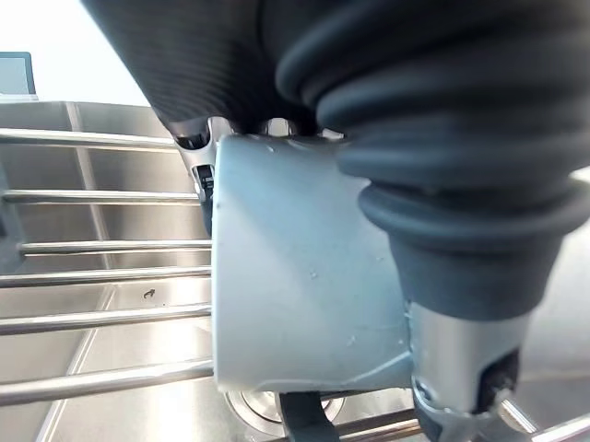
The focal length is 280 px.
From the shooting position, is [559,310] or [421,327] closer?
[421,327]

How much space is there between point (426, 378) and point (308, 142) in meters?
0.073

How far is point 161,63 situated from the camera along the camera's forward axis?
6.6 centimetres

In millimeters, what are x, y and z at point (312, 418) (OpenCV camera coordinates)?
(3, 62, 90)

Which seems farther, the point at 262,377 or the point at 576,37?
the point at 262,377

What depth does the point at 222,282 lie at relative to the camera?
7.4 cm

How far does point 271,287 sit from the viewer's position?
0.074 m

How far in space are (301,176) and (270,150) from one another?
0.013 m

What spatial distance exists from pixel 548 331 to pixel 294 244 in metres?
0.087

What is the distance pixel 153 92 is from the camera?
0.256 ft

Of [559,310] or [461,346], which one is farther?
[559,310]

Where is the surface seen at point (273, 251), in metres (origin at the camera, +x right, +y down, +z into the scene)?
(-0.008, 0.006, 0.074)

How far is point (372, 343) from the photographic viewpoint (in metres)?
0.076

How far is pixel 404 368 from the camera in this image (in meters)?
0.077

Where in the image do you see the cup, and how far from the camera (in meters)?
(304, 276), 0.074 meters

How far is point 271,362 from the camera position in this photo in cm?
7.6

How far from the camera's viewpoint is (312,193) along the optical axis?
0.249 ft
